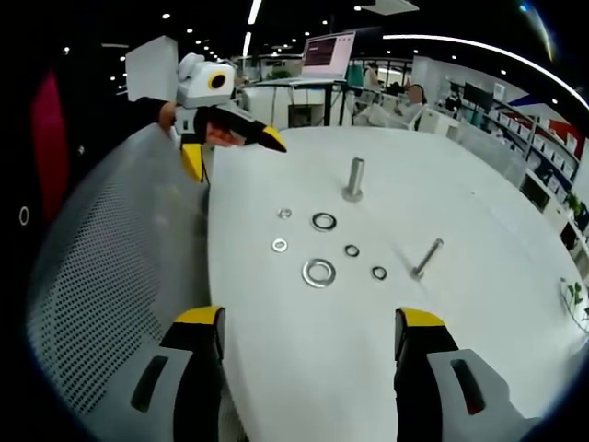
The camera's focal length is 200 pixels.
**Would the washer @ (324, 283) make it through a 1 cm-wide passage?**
No

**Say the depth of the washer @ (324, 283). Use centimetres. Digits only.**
19.7

